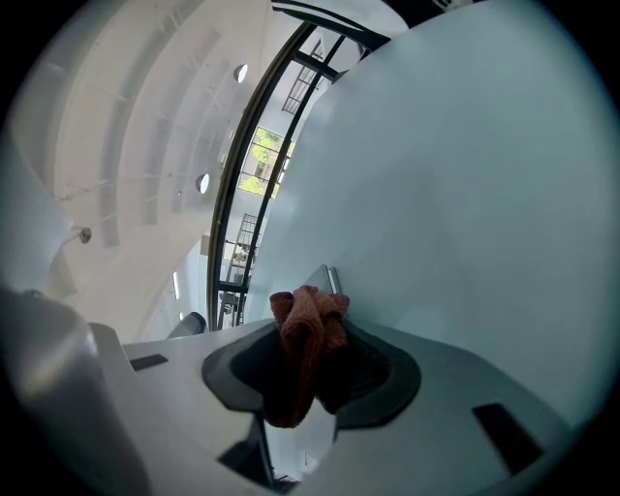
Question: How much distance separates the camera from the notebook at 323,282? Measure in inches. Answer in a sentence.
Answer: The z-distance from the camera to the notebook at 323,282 is 6 inches.

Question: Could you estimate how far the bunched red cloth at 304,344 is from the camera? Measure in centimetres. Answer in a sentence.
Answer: In camera coordinates, the bunched red cloth at 304,344 has a depth of 7 centimetres.

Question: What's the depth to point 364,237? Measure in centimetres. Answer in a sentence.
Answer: The distance from the camera to point 364,237 is 13 centimetres.

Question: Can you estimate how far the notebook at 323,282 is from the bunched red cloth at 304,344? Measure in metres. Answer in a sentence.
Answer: The distance separating the bunched red cloth at 304,344 and the notebook at 323,282 is roughly 0.08 metres.

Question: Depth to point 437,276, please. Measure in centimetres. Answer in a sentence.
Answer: Along the camera's viewing axis, point 437,276 is 7 centimetres out.

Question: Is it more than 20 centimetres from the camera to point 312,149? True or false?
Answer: true

